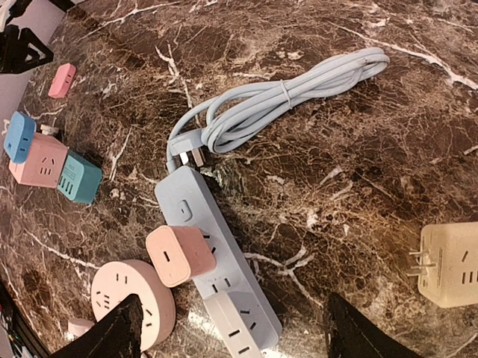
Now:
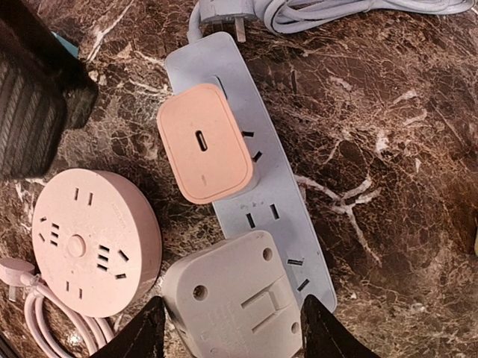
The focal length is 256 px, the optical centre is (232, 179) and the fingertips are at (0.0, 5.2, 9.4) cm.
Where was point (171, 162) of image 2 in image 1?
[155, 267]
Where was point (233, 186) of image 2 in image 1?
[183, 278]
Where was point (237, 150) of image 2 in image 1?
[182, 261]
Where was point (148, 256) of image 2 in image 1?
[164, 313]
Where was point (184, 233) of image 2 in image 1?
[187, 296]
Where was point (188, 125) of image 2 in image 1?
[160, 248]
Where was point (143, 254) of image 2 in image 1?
[160, 312]
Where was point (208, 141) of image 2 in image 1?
[169, 256]
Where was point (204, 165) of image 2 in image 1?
[169, 268]
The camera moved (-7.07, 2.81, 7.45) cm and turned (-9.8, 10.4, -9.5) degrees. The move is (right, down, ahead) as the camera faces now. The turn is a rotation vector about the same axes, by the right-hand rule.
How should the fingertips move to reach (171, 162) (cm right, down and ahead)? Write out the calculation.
Match in image 1: (155, 267)
Lens distortion: too large to triangulate
Estimated depth ≈ 9.0 cm
Right of the camera = (x - centre x) · depth / focal length = (171 - 232) · 9.0 / 256 = -2.1 cm
Down from the camera = (y - centre y) · depth / focal length = (162 - 179) · 9.0 / 256 = -0.6 cm
From the fingertips = (right, down, depth) - fingertips = (-2.1, -0.6, 9.0) - (0.0, 5.2, 9.4) = (-2.1, -5.8, -0.4) cm
Between the fingers? no
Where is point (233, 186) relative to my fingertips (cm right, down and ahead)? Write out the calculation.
Match in image 1: (183, 278)
Lens distortion: small
With the camera's turn undone = (183, 278) rotated by (9.8, -10.4, 9.5) degrees = (124, 221)
Parallax in x = 124 - 233 = -109 px
Pixels from centre = 124 - 232 = -108 px
Depth = (focal length · move right - pixels from centre · move ahead) / parallax = (256 · (-7.07) - (-108) · 7.45) / (-109) = (-1809.92 - (-804.6)) / (-109) = -1005.32 / (-109) = 9.2 cm
Right of the camera = (x - centre x) · depth / focal length = (233 - 232) · 9.2 / 256 = 0.0 cm
Down from the camera = (y - centre y) · depth / focal length = (186 - 179) · 9.2 / 256 = 0.3 cm
From the fingertips = (right, down, depth) - fingertips = (0.0, 0.3, 9.2) - (0.0, 5.2, 9.4) = (0.0, -4.9, -0.2) cm
Between the fingers? no
